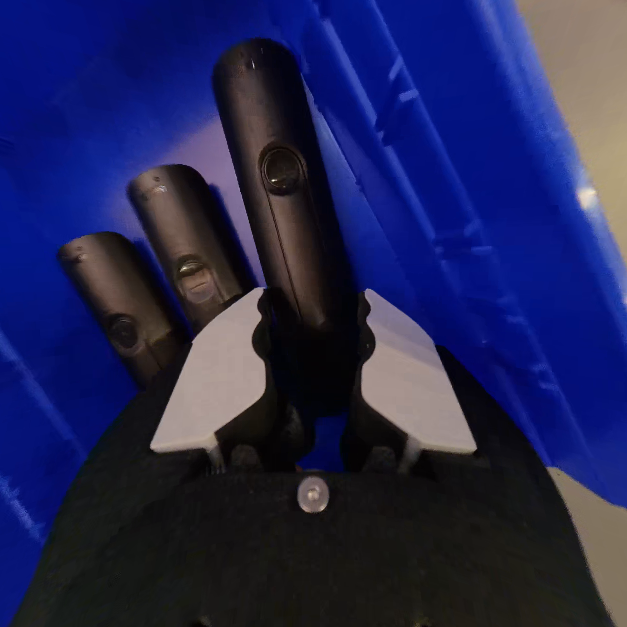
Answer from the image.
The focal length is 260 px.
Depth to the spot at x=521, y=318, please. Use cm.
7.6

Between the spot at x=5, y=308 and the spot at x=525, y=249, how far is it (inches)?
8.6

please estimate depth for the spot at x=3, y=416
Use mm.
116

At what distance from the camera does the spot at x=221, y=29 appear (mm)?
138

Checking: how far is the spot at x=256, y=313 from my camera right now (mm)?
106

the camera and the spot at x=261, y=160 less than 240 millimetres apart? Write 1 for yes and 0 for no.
1

